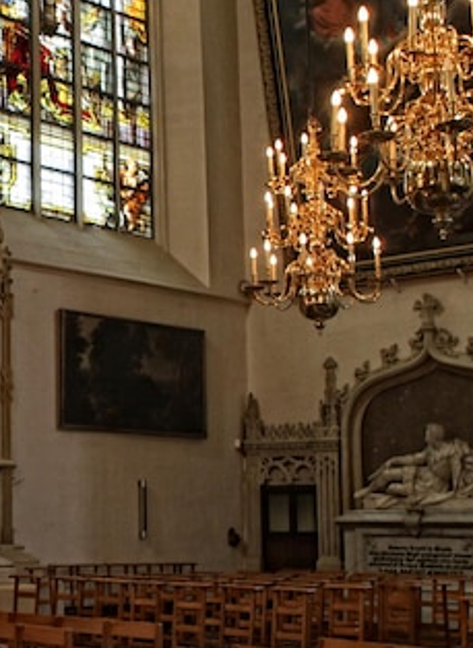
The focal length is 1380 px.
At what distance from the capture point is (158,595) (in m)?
11.1

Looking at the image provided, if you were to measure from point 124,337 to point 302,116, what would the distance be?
13.2ft

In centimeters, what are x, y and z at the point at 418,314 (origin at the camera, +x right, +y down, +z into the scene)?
(243, -12, 1866)

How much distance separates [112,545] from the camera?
59.1ft

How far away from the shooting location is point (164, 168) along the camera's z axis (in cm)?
2026

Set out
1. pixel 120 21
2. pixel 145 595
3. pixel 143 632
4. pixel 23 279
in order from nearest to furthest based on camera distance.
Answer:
pixel 143 632 < pixel 145 595 < pixel 23 279 < pixel 120 21

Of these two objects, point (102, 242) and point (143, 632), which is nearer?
point (143, 632)

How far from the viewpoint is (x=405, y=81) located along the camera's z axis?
31.5ft

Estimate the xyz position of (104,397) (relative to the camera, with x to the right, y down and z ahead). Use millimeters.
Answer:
(-1740, 966, 18065)

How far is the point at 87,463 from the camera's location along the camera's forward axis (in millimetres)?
17800

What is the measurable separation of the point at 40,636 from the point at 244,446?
11.7 meters

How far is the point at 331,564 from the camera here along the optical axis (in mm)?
18684

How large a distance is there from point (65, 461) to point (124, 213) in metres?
4.10

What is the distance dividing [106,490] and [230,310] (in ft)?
11.9

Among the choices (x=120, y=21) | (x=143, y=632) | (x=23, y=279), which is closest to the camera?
(x=143, y=632)

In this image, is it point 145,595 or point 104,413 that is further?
point 104,413

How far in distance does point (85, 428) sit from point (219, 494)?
2.77 meters

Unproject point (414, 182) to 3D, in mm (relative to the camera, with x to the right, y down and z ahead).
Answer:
(1100, -879, 8643)

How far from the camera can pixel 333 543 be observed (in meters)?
18.9

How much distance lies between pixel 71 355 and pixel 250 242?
13.0 feet

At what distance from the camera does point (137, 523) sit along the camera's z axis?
60.5ft

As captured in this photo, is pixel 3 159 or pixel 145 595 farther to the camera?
pixel 3 159

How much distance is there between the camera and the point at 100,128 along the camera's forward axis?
19613 mm
